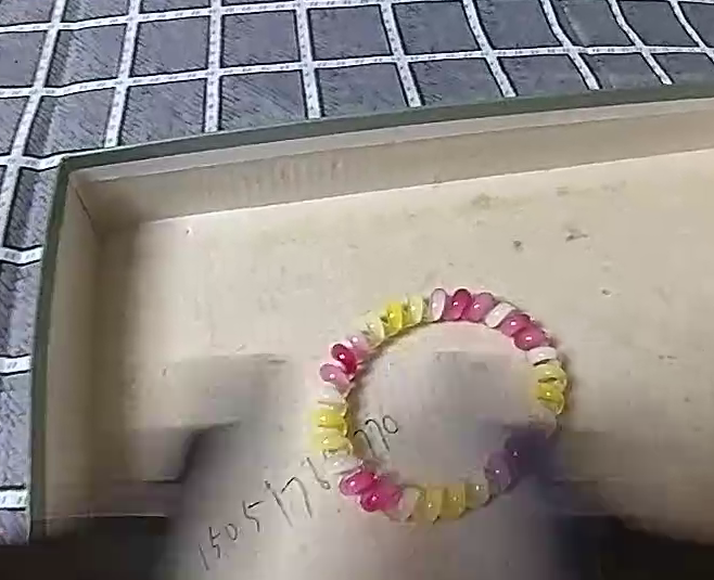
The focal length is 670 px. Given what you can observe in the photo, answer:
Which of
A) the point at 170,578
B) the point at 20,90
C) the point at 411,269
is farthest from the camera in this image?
the point at 20,90

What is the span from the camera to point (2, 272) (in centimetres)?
20.4

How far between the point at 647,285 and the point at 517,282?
0.045 m

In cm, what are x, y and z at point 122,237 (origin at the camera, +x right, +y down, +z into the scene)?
(-7.6, -1.6, 20.8)

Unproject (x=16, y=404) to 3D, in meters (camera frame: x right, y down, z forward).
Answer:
(-0.101, 0.037, 0.181)

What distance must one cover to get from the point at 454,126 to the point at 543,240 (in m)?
0.047

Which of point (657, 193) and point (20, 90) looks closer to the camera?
point (657, 193)

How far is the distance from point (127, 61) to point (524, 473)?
8.93 inches

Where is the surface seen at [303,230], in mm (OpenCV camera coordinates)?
(-17, -19, 214)

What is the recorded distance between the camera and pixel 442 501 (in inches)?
6.57

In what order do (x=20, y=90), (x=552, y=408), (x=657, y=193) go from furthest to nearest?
1. (x=20, y=90)
2. (x=657, y=193)
3. (x=552, y=408)

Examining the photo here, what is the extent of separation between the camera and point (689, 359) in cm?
19.0

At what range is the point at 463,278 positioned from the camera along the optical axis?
0.205 metres

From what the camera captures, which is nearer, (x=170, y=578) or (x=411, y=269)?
(x=170, y=578)

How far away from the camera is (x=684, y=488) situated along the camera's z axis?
0.168 m

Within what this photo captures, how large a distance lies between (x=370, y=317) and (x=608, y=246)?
8.4 centimetres

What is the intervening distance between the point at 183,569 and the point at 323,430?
0.053 meters

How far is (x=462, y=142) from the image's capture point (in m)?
0.212

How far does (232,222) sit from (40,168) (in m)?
0.083

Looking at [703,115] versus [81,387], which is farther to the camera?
[703,115]

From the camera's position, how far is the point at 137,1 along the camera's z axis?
28.4 cm

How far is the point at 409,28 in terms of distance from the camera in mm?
283

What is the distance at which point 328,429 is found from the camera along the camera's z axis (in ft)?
0.584
